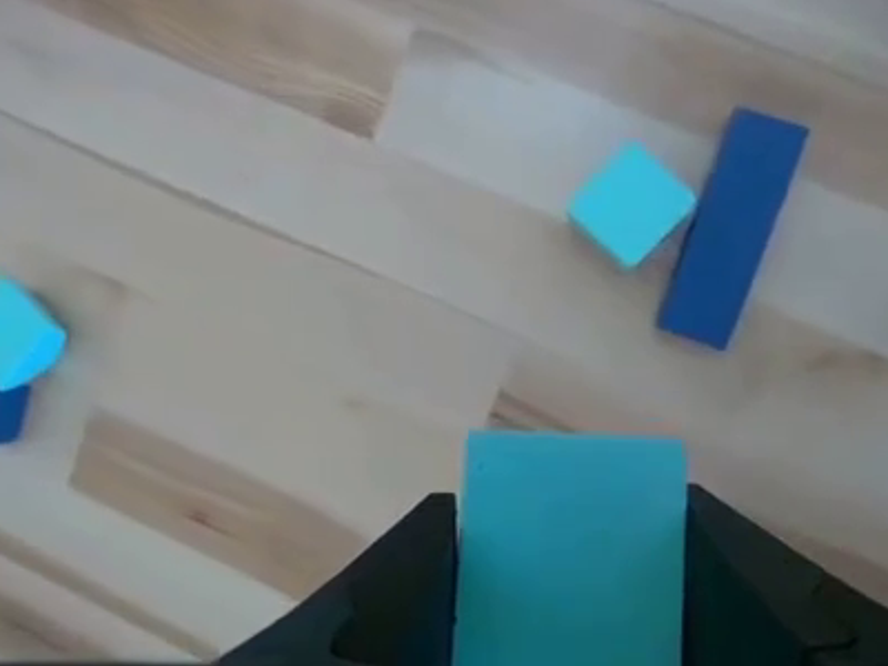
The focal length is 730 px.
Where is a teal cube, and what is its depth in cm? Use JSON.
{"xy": [631, 205], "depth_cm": 22.7}
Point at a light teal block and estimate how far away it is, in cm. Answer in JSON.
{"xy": [569, 584], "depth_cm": 9.4}
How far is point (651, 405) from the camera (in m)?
0.26
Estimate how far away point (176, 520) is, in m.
0.30
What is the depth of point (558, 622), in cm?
9.3
